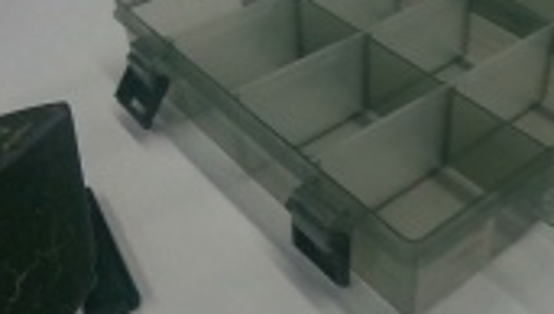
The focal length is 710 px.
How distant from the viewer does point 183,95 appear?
304 millimetres

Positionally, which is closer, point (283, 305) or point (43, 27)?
point (283, 305)

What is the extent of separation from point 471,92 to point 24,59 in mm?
225

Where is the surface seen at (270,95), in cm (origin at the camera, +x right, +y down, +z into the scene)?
(-0.1, -2.3, 27.0)

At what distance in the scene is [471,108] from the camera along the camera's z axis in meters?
0.246

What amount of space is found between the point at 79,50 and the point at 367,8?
0.478 ft

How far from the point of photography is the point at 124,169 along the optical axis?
0.301 m

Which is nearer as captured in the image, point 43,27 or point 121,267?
point 121,267

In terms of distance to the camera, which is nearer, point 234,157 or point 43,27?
point 234,157

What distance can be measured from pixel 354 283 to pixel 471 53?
144 mm

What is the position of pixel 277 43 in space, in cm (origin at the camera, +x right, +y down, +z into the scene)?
(0.1, -5.2, 32.3)

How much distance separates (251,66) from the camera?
1.057ft

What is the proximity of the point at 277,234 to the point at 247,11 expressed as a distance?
101 mm

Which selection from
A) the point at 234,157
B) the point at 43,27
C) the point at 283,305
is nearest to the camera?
the point at 283,305

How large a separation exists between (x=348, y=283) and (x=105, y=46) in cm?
19.9

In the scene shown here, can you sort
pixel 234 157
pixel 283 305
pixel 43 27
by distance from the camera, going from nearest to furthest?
pixel 283 305
pixel 234 157
pixel 43 27

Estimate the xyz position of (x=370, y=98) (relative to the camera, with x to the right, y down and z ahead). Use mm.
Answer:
(41, -25, 302)

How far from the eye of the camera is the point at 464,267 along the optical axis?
22.9 cm

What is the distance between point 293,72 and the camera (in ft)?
0.892

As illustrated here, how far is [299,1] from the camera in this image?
31.6 centimetres

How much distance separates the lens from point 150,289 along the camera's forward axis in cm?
25.2

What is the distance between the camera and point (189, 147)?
30.7cm

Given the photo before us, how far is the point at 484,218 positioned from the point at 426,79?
2.81 inches
